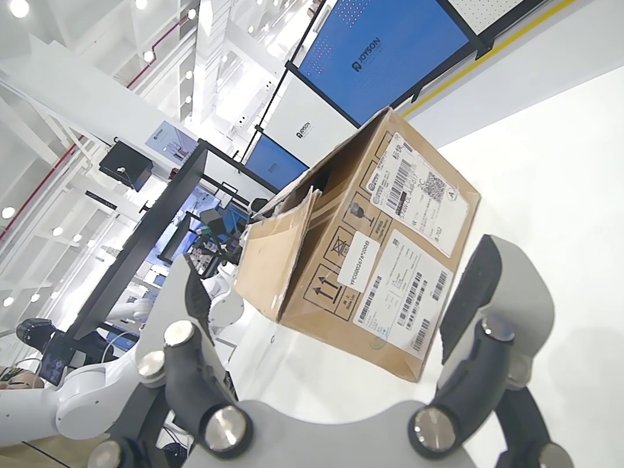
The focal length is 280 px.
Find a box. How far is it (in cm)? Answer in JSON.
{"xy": [375, 226], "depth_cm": 26.9}
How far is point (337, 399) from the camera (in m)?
0.38
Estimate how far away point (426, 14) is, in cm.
198.9
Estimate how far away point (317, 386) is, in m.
0.42
